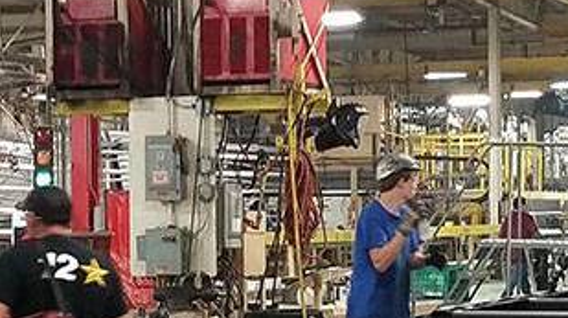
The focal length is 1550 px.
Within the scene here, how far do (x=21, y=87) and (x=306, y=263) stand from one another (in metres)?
19.7

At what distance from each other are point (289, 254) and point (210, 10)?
7.61 feet

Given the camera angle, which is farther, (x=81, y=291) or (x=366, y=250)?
(x=366, y=250)

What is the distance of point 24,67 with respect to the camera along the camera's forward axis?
2744 cm

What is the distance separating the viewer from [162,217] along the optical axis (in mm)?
10570

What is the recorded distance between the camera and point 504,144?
13922mm

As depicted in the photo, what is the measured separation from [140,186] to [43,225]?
173 inches

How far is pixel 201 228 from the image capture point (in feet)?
34.4

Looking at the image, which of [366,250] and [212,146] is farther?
[212,146]

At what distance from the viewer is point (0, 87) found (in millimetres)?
31295

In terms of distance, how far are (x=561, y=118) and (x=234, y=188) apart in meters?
22.8

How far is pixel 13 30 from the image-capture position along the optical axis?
106 feet

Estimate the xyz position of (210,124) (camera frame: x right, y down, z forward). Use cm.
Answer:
(-49, -23, 1058)

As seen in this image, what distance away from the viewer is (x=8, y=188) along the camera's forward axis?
26.6 m

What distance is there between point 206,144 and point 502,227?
8.99 meters

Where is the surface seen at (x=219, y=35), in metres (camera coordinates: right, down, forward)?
(-0.41, -0.79, 10.14)

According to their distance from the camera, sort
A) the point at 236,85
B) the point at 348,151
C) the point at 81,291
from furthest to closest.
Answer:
the point at 348,151, the point at 236,85, the point at 81,291

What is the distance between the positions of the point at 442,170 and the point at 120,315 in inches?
885

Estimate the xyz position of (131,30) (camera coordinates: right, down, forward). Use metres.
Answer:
(-1.01, -0.85, 10.47)

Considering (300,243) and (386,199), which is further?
(300,243)

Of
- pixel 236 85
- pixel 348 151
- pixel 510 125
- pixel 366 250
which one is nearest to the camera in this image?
pixel 366 250

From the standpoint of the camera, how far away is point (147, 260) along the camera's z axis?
34.2ft

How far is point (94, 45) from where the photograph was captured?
10.3m
